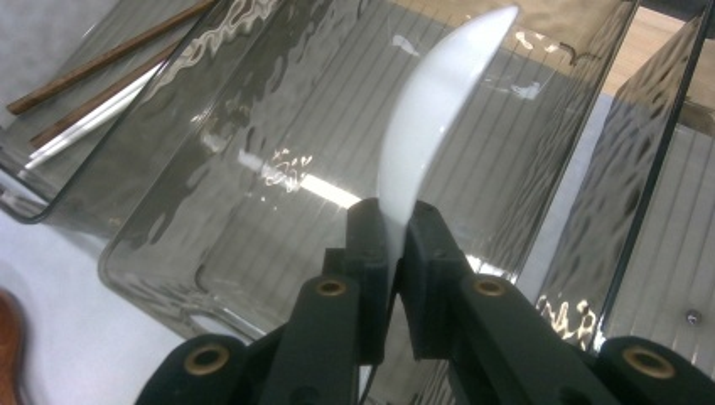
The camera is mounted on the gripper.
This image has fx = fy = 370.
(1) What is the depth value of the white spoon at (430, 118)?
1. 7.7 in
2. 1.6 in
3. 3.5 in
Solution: 3
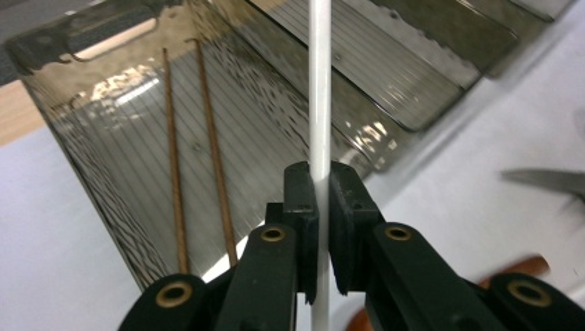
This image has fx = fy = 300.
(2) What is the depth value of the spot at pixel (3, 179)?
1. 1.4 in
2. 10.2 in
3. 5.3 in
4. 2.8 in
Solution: 2
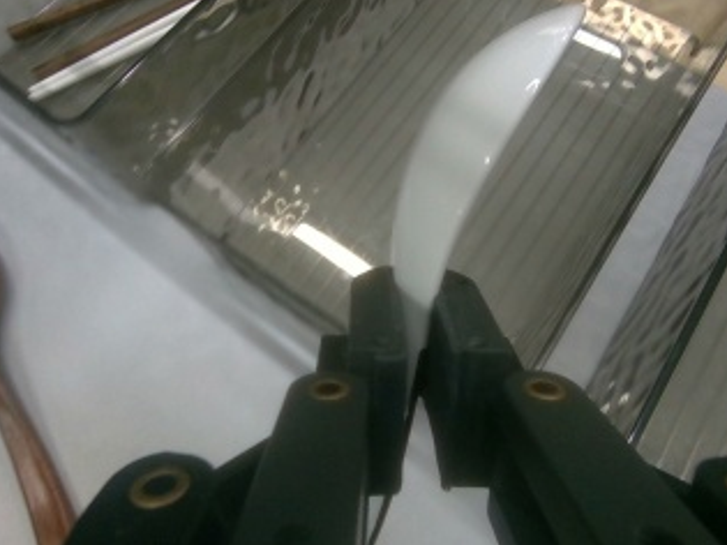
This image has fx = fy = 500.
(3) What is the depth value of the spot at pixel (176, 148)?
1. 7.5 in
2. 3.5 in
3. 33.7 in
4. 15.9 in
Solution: 1
